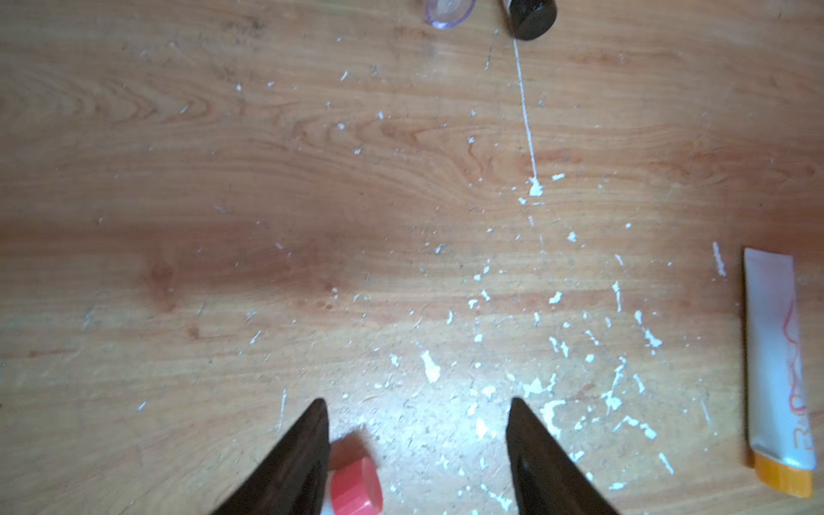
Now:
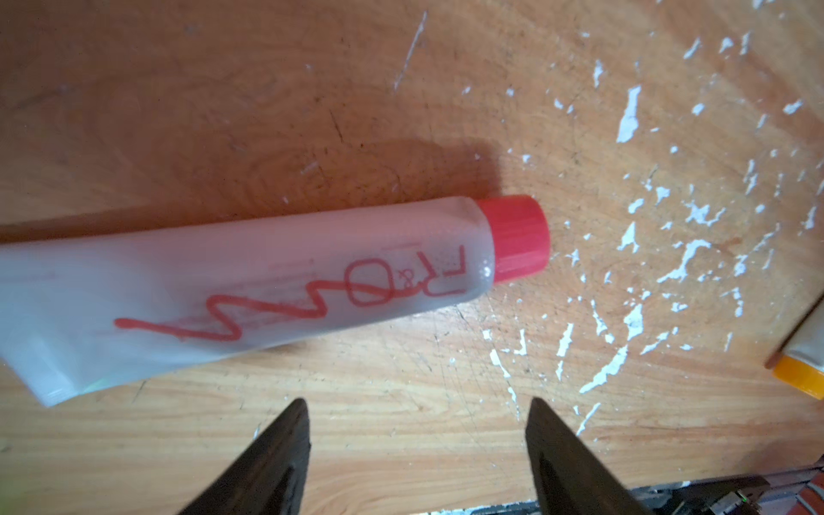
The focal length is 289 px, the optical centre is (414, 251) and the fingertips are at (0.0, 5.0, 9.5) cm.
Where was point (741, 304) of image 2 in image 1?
[646, 426]
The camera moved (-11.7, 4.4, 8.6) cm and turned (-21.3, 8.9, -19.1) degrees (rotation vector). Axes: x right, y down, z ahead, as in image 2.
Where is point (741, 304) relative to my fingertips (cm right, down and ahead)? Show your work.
Match in image 1: (646, 426)
Lens distortion: small
Corrected for the turn = (646, 426) rotated by (21.3, -8.9, 19.1) degrees = (515, 337)
Shift in x = 515 - 741 = -226 px
Pixels from centre = 515 - 414 = 101 px
Depth = (focal length · move right - pixels from centre · move ahead) / shift = (289 · (-11.7) - 101 · 8.6) / (-226) = (-3381.3 - 868.6) / (-226) = -4249.9 / (-226) = 18.8 cm
Right of the camera ≈ 21.4 cm
Down from the camera ≈ 3.3 cm
Offset = (right, down, depth) - fingertips = (21.4, 3.3, 18.8) - (0.0, 5.0, 9.5) = (21.4, -1.7, 9.3) cm
Between the fingers? no
